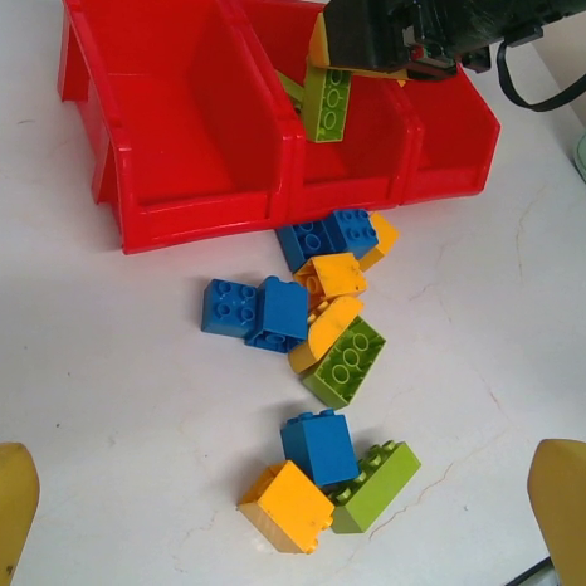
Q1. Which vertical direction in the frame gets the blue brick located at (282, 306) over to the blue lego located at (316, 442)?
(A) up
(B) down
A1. (B)

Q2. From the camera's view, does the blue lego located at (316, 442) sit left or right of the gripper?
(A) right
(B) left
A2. (A)

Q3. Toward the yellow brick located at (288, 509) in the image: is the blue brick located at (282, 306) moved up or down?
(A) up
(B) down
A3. (B)

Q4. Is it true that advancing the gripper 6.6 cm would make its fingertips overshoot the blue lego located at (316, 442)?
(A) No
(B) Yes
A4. (A)

